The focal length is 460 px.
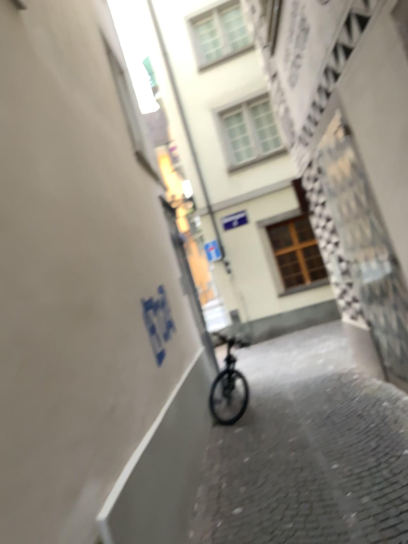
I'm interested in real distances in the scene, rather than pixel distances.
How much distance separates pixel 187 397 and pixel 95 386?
254 centimetres

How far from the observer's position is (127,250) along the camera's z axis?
404 cm

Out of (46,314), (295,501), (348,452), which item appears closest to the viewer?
(46,314)

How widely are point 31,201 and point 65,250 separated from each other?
1.19 ft

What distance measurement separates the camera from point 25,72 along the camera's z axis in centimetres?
260

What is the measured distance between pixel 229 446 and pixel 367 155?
9.95 feet

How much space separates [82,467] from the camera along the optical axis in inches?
73.7

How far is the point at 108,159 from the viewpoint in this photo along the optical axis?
4453 millimetres

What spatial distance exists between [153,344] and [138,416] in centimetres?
122

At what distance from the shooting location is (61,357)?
1.99 meters

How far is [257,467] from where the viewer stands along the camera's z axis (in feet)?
12.8

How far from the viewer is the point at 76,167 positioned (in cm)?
313

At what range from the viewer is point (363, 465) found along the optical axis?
346 centimetres

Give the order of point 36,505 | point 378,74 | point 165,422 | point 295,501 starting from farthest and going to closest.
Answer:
1. point 165,422
2. point 295,501
3. point 378,74
4. point 36,505

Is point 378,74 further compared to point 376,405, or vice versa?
point 376,405

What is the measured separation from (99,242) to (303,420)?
9.79ft

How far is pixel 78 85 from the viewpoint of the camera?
419cm

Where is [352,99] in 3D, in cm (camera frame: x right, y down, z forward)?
(111, -128, 346)

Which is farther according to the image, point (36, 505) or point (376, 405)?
point (376, 405)

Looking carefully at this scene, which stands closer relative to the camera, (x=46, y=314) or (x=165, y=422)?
(x=46, y=314)

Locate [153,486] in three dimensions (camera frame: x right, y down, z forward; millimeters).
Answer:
(-294, 1230, 2623)

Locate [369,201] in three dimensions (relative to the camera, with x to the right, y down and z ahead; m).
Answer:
(1.41, -0.58, 3.93)

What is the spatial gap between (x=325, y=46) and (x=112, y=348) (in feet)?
9.53
